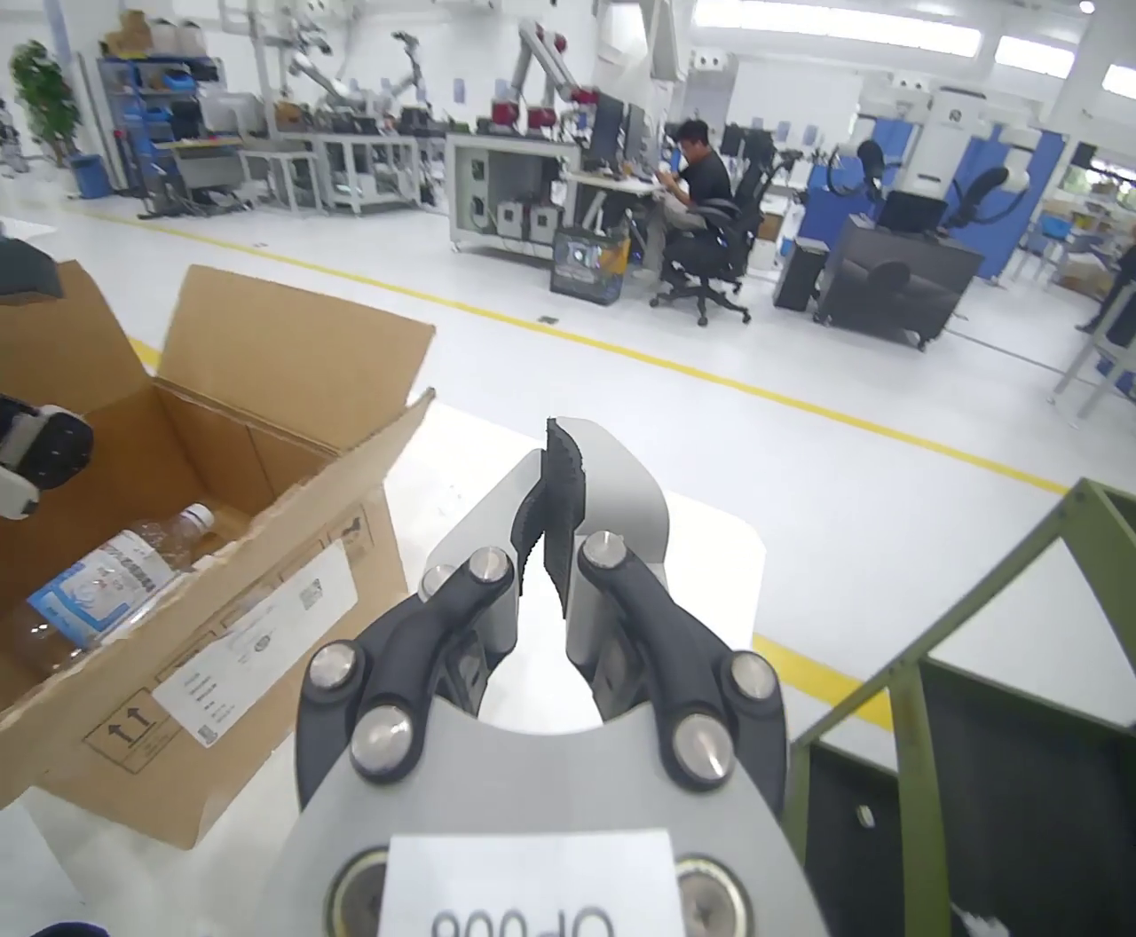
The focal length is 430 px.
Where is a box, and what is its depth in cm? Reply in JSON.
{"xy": [273, 411], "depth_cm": 37.9}
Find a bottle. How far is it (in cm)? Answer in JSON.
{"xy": [89, 600], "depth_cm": 32.8}
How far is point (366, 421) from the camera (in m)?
0.35
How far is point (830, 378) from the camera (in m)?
2.34
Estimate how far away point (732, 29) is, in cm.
443.5
